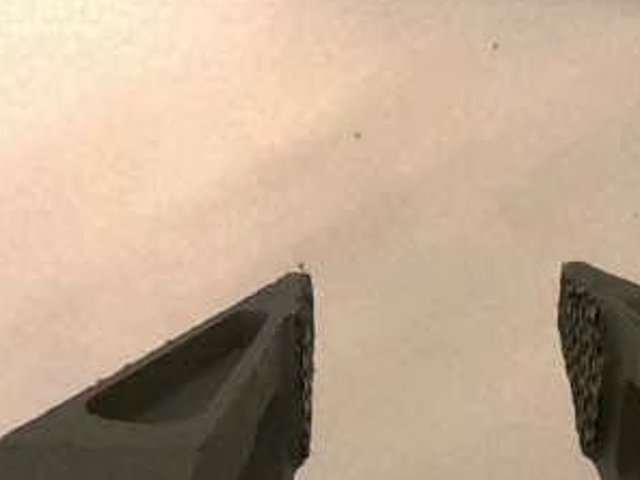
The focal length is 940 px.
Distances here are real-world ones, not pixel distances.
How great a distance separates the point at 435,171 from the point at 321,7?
2.93 inches

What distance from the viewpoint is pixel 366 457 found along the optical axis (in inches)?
14.11

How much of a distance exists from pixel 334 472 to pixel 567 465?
0.288ft

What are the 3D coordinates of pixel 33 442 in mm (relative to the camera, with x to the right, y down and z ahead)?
(-25, 18, 87)

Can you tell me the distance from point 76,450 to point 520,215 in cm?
28.2

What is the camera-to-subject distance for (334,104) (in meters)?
0.346

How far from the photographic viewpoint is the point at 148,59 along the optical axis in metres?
0.345

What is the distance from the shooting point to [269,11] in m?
0.343

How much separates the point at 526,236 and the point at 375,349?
0.231 ft

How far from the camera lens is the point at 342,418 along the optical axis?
357 mm

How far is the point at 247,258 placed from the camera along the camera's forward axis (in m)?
0.352

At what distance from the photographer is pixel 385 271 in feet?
1.153

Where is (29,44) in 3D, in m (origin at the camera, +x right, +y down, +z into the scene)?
(-0.106, -0.073, 0.346)

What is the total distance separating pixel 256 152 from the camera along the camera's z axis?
348 millimetres

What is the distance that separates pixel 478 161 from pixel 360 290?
6.6 centimetres

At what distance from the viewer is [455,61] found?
34.3 cm

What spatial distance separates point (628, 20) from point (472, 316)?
126 mm

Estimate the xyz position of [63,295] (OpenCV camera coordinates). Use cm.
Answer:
(-9.3, 1.9, 35.5)

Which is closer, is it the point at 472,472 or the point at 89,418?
the point at 89,418

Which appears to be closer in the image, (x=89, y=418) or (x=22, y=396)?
(x=89, y=418)
